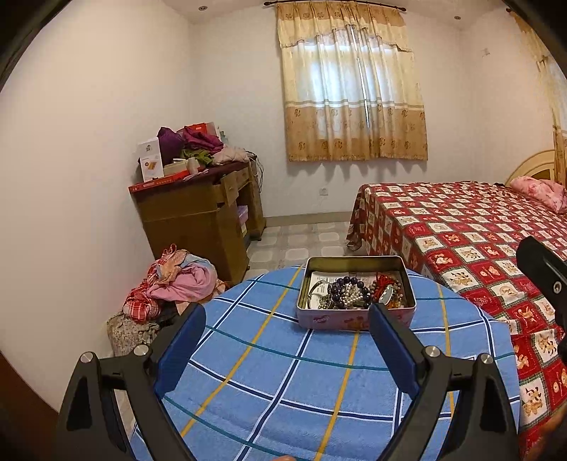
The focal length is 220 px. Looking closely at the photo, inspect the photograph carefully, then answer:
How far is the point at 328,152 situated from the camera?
1977 mm

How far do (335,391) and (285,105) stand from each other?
2.215 metres

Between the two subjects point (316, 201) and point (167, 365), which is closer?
point (167, 365)

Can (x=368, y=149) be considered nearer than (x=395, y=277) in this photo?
No

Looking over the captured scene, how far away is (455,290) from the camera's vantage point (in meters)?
0.378

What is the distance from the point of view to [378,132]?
1.796 metres

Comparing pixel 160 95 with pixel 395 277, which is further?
pixel 160 95

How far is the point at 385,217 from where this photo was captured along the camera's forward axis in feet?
2.868

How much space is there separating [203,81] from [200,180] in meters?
1.589

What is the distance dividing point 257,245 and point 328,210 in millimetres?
858

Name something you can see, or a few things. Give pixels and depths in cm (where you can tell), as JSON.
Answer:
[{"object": "blue checked towel", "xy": [319, 383], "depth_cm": 25.1}, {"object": "open pink tin", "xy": [355, 321], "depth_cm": 32.1}, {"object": "silver bangle", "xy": [314, 294]}]

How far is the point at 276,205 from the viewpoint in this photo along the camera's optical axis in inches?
91.32

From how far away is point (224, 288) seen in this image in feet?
4.058

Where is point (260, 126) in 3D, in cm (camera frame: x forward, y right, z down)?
(194.4, -25.5, -117.1)

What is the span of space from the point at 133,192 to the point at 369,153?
203.4cm

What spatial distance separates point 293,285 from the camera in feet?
1.479

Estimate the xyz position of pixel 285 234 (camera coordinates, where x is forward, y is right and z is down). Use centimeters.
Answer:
(219.8, -0.8, -9.7)

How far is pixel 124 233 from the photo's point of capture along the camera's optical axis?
1.039 metres
